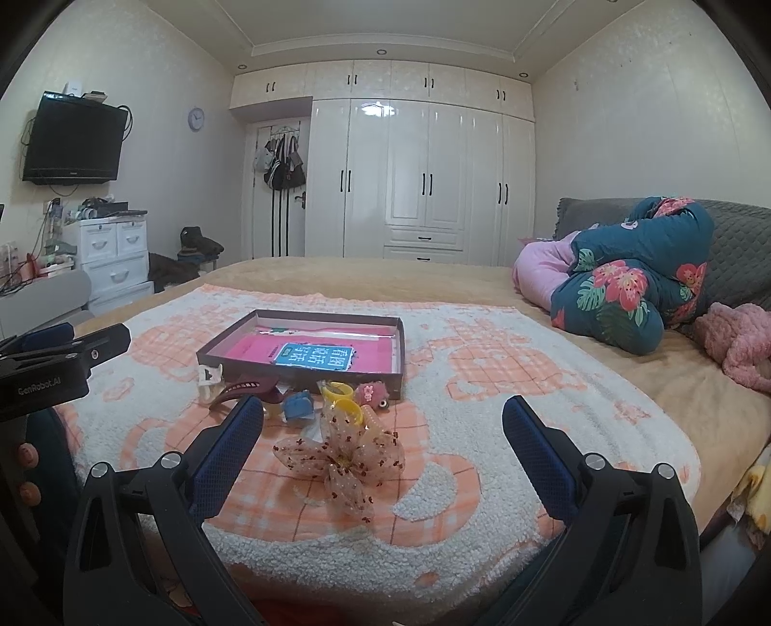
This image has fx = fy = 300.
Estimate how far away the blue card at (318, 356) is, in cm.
50.8
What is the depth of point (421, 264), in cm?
183.0
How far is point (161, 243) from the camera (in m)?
1.891
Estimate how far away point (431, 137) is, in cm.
255.2
